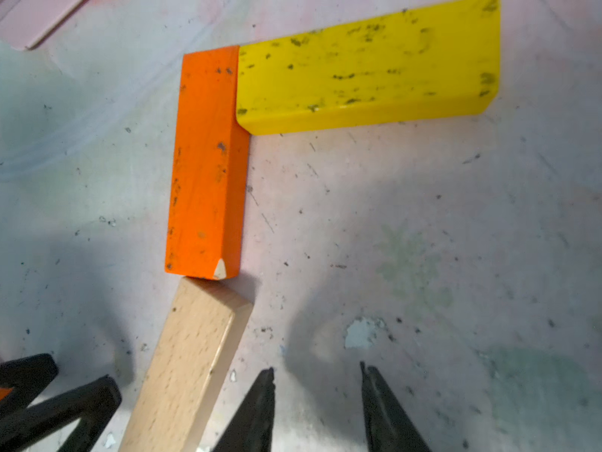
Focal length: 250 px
Question: the orange block near (205, 164) how wide
Answer: 3.1 centimeters

Question: Give me the range from the camera to the tan block near (190, 364).
Answer: 10.5 centimeters

